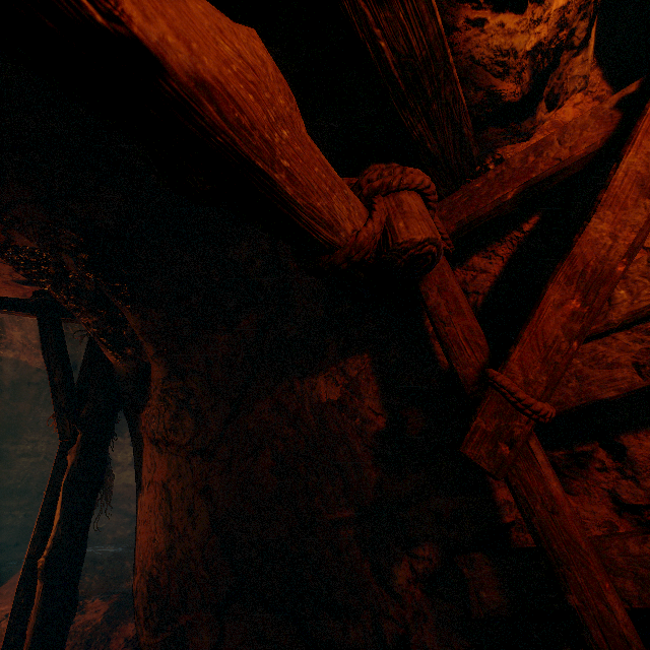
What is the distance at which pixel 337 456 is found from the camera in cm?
223

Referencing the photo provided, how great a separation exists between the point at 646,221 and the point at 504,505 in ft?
4.65

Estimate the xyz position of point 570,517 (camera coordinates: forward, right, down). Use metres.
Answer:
(1.18, 0.89, 0.70)

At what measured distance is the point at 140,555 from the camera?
3.21 metres

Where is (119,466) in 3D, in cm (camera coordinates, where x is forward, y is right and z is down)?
(818, -518, 357)

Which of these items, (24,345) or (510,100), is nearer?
(510,100)

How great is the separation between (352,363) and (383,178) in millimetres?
1222

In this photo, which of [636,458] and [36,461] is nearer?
[636,458]

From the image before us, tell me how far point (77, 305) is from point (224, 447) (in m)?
2.41

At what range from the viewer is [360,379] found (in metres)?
2.23

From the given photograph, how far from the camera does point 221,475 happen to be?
9.31ft

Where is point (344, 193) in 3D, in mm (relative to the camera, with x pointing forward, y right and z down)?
(1331, 81, -539)

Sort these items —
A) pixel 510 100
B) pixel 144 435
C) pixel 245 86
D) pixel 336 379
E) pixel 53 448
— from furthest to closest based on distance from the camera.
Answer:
pixel 53 448 > pixel 144 435 > pixel 336 379 > pixel 510 100 > pixel 245 86

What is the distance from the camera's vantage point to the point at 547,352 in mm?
1225

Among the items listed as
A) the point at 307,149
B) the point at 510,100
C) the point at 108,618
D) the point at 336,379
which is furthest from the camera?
the point at 108,618

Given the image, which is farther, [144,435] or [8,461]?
[8,461]

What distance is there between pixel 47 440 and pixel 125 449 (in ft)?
5.37

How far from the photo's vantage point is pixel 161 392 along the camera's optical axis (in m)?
3.42

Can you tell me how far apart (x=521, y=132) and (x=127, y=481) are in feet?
35.0

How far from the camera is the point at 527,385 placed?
123 centimetres

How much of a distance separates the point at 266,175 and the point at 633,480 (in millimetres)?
2064

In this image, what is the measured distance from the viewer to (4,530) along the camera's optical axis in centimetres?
684

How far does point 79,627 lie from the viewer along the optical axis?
14.8 feet
